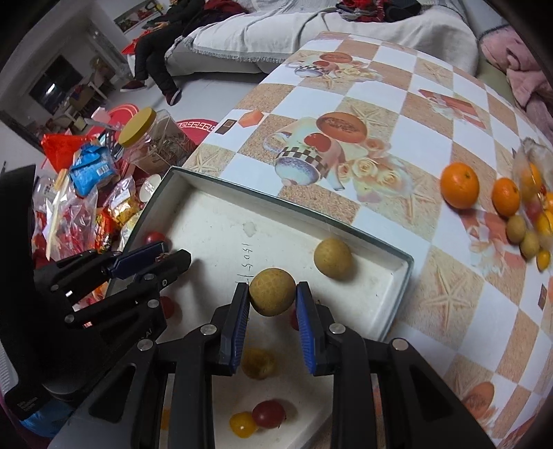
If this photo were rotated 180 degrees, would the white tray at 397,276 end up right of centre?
no
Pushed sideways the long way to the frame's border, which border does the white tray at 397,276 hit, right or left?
left
